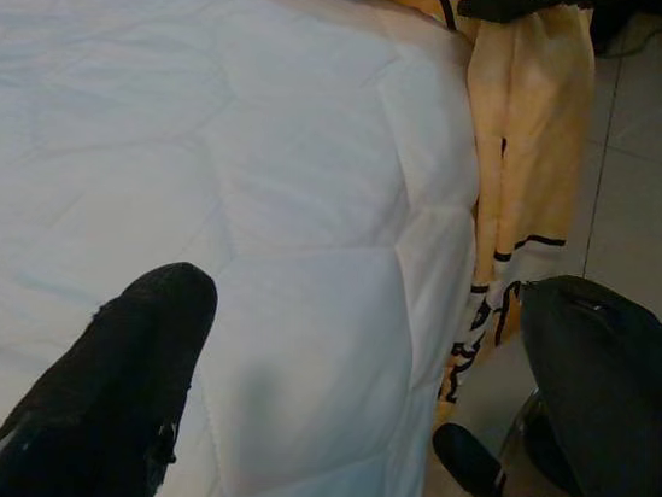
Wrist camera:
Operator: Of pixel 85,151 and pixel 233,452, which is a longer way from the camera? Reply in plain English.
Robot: Pixel 85,151, I'd say.
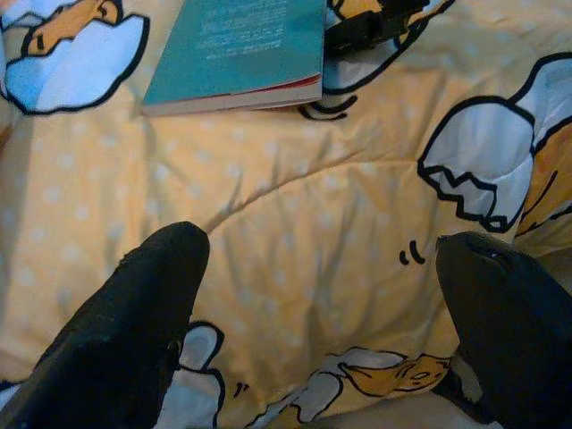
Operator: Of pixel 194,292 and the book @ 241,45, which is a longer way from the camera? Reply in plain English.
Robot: The book @ 241,45, I'd say.
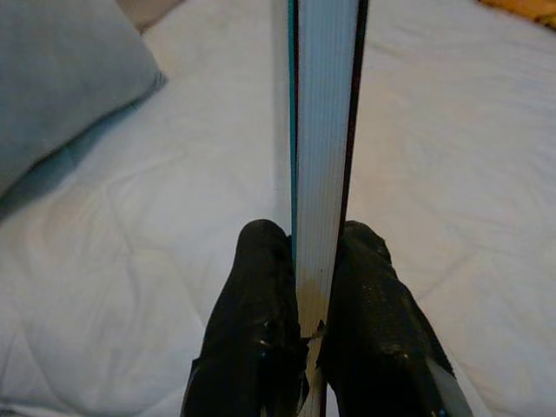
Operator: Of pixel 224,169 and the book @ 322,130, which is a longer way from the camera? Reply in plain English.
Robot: Pixel 224,169, I'd say.
